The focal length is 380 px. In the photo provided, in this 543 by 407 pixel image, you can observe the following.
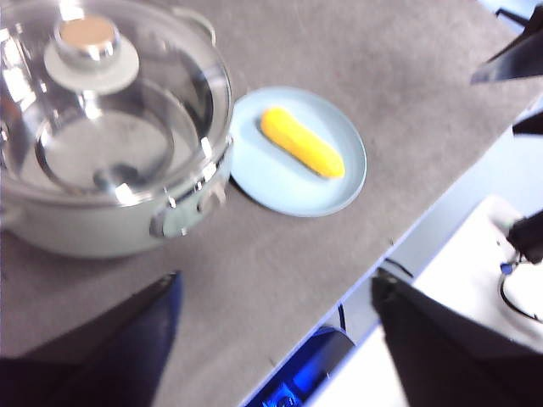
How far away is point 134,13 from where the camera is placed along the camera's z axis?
15.11 inches

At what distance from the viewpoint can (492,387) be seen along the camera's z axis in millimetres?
72

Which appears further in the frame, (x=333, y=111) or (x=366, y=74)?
(x=366, y=74)

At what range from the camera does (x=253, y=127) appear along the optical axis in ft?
1.714

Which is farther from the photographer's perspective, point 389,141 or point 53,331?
point 389,141

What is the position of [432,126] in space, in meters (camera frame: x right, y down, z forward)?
(0.246, -0.123, 0.616)

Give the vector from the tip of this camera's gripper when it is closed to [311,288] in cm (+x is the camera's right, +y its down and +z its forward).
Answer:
(4.0, 7.2, 31.7)

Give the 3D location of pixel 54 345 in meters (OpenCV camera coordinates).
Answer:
(-0.048, 0.030, 0.083)

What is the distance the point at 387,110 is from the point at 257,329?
1.290ft

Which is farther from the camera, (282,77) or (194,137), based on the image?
(282,77)

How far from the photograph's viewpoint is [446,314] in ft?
0.318

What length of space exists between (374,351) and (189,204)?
0.303 metres

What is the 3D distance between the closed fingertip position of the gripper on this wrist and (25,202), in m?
0.245

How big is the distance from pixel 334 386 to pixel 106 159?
1.203 ft

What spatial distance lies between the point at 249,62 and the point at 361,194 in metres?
0.261

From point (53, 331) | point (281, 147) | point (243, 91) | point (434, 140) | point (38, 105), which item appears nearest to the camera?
point (53, 331)

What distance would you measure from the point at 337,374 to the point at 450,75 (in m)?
0.538

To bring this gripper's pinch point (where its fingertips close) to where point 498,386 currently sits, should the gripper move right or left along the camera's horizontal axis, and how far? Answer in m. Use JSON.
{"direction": "right", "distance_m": 0.040}

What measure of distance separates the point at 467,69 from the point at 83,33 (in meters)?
0.650

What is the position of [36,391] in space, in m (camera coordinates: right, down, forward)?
(-0.040, 0.031, 0.063)

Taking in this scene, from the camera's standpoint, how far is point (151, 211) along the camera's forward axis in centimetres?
32.4

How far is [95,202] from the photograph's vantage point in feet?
0.958

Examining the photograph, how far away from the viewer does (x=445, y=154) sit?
1.953 feet

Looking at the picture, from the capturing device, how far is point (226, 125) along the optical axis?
14.39 inches

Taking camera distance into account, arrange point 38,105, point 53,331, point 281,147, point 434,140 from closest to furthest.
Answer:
point 53,331 < point 38,105 < point 281,147 < point 434,140

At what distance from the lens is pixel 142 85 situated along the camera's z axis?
42.6cm

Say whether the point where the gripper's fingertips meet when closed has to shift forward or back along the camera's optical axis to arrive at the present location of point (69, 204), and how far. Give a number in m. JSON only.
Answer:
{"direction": "forward", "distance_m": 0.155}
